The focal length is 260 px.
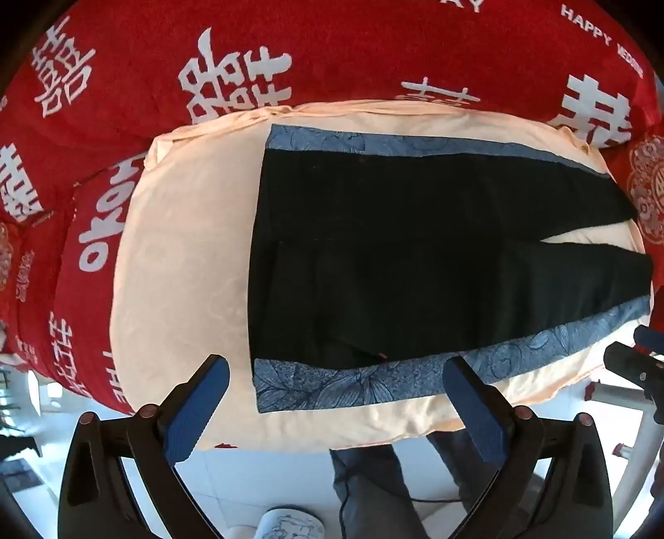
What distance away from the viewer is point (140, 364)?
0.931ft

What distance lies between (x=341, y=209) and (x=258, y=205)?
101 mm

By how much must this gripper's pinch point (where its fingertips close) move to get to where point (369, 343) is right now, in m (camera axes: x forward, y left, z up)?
(0.125, -0.037, -0.027)

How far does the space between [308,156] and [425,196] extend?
0.166 metres

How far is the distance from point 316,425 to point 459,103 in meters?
0.559

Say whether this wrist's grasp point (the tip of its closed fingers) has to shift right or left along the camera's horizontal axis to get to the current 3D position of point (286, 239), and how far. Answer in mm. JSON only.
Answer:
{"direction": "left", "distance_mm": 52}

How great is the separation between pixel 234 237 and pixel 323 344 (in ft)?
0.606

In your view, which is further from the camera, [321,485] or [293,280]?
[321,485]

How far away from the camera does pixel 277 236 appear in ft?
0.900

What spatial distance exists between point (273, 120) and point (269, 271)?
298 mm

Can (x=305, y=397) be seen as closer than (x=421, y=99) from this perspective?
Yes

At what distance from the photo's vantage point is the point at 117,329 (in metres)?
0.293

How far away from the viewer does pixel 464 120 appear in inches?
14.19

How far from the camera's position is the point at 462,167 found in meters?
0.319

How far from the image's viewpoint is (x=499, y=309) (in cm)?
25.6

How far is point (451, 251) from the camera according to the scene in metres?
0.278

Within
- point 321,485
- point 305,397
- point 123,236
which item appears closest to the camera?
point 305,397

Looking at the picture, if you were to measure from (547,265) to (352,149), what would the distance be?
12.67 inches

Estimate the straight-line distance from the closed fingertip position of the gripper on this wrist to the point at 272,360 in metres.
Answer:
0.126

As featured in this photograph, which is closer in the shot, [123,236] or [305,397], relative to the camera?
[305,397]

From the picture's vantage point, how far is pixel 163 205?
1.089 ft

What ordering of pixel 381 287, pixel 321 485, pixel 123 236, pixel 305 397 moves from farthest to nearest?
pixel 321 485 → pixel 123 236 → pixel 381 287 → pixel 305 397

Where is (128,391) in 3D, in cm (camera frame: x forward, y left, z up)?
(28.0, 32.5, -17.3)

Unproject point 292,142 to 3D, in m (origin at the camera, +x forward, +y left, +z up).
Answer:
(0.319, 0.059, 0.198)

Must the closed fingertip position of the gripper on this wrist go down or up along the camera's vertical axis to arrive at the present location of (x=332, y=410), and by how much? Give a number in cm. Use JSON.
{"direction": "down", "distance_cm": 11.7}

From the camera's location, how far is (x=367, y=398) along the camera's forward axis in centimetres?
23.4

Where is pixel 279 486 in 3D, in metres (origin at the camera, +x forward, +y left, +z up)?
(0.682, 0.195, -0.724)
